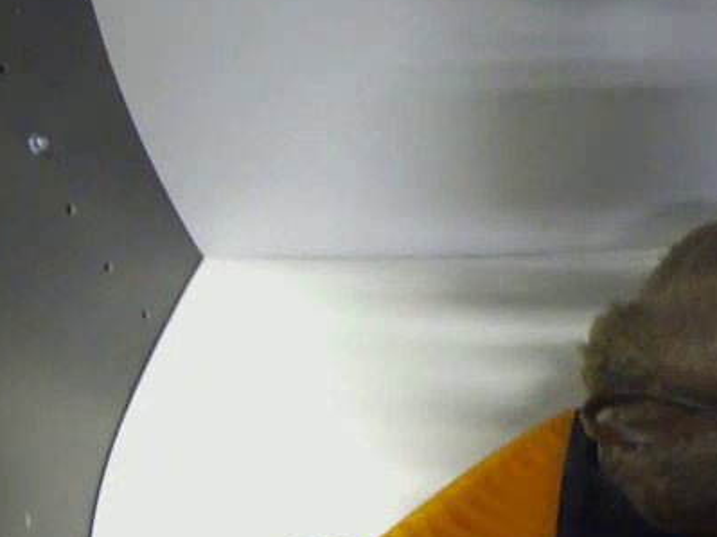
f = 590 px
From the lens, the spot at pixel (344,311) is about 24.6cm away.
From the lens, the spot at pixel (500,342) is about 21.1cm away.
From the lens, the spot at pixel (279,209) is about 25.6cm away.
